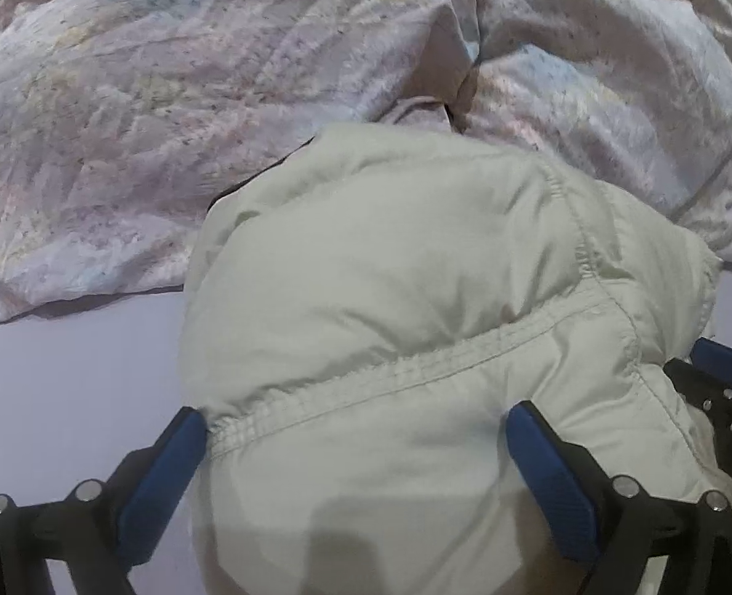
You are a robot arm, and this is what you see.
Guess how far the pale grey puffer jacket at (x=420, y=300) is from the lens.
1: 0.288 m
2: 0.182 m
3: 0.115 m
3
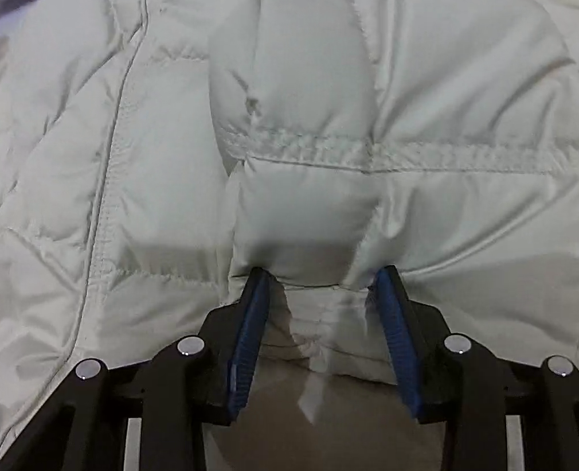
Guess how far the puffy jacket at (x=380, y=115) is from the lens.
1: 0.116 m
2: 0.207 m
1
